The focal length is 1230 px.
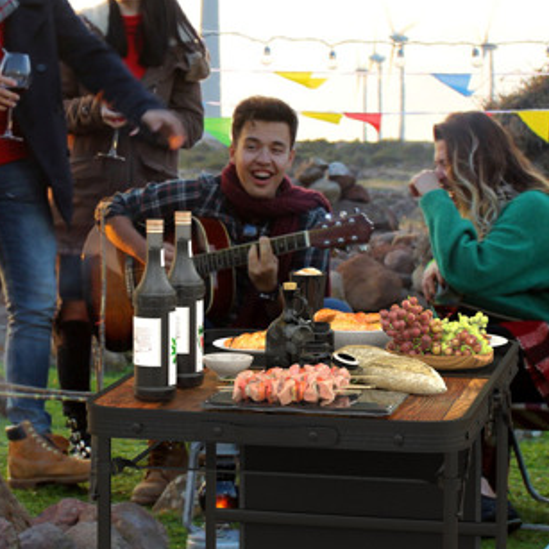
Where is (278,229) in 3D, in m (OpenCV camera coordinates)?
(0.01, -0.15, 4.24)

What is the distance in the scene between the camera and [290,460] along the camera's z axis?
2945mm

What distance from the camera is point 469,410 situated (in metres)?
2.59

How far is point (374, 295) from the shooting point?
30.3 feet

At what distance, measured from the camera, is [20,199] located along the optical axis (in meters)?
4.30

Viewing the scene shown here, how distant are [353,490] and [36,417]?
1.93m

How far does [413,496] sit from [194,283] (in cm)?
71

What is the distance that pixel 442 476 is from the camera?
2.57 metres

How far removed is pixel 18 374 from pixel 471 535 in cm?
179

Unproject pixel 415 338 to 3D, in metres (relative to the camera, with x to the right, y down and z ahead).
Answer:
(0.36, 0.16, 3.16)

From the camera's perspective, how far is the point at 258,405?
8.48ft

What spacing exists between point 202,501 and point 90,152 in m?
1.52

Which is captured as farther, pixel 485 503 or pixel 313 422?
pixel 485 503

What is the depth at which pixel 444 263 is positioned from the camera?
4.06 m

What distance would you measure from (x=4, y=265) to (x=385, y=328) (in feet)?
5.70

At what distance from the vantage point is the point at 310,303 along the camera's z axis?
2.91 m

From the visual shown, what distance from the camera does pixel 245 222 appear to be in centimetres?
431

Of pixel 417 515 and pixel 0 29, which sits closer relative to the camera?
pixel 417 515

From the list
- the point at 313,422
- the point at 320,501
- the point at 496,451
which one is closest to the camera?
the point at 313,422

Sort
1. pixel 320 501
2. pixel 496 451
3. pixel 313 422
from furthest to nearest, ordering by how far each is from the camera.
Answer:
pixel 496 451, pixel 320 501, pixel 313 422

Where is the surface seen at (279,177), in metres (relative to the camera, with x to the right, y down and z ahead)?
(0.02, -0.33, 4.25)

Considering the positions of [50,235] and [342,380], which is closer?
[342,380]

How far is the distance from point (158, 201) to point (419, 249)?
604cm
